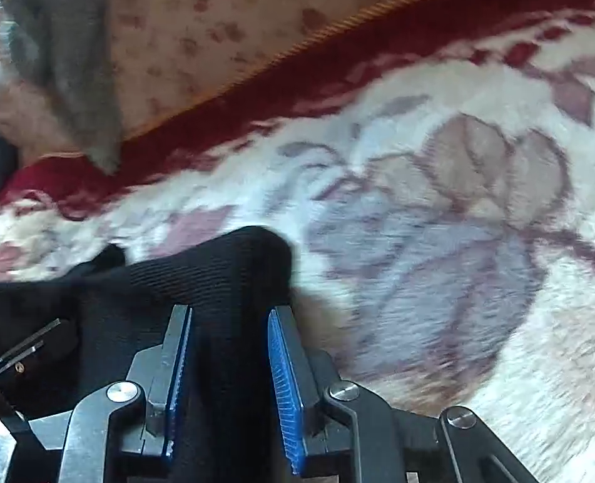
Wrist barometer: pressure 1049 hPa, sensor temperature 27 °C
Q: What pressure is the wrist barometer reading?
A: The wrist barometer reads 1049 hPa.
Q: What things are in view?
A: A gripper, a black knit fabric item, a floral blanket, a grey cloth and a brownish patterned surface are in view.
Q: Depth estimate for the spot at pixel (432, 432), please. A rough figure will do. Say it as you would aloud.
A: Eight centimetres.
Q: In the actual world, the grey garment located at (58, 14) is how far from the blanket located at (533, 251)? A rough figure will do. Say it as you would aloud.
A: Sixty-four centimetres.
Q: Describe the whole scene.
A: A gripper with blue pads is positioned around a piece of black knit fabric. The fabric lies on a fluffy, cream-coloured floral blanket with a dark red border. A grey cloth is partly visible in the upper left.
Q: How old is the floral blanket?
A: The photo can't show its age.
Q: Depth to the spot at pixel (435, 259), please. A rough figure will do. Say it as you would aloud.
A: Fourteen centimetres.
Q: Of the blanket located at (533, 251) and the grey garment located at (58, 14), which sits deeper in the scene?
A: The grey garment.
